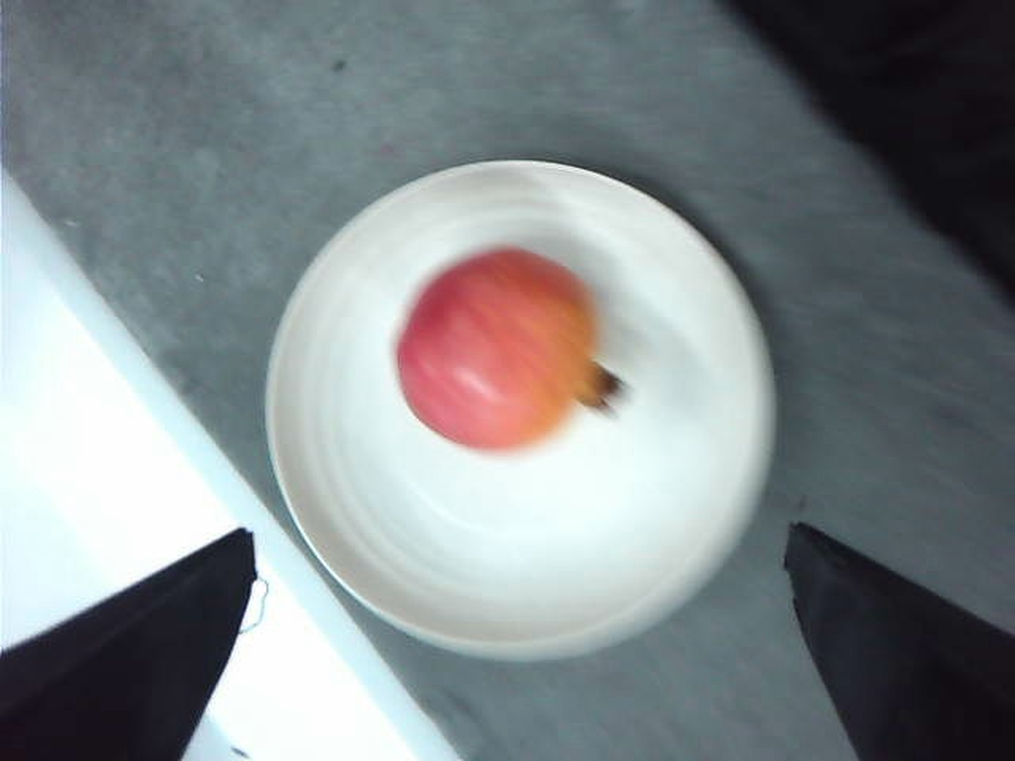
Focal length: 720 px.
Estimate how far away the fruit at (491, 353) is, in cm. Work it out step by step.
Actual size ≈ 7.3 cm
Edges: (402, 383), (596, 318)
Size in pixels = √((596 - 402)² + (383 - 318)²) = 205 px
Depth = focal length · actual size / size in pixels = 720 · 7.3 / 205 = 25.6 cm
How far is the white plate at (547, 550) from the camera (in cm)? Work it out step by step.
Actual size ≈ 21.1 cm
Edges: (267, 409), (773, 409)
Size in pixels = 773 - 267 = 506 px
Depth = focal length · actual size / size in pixels = 720 · 21.1 / 506 = 30.0 cm
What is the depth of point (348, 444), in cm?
31.0
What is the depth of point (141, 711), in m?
0.086
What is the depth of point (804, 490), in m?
0.298
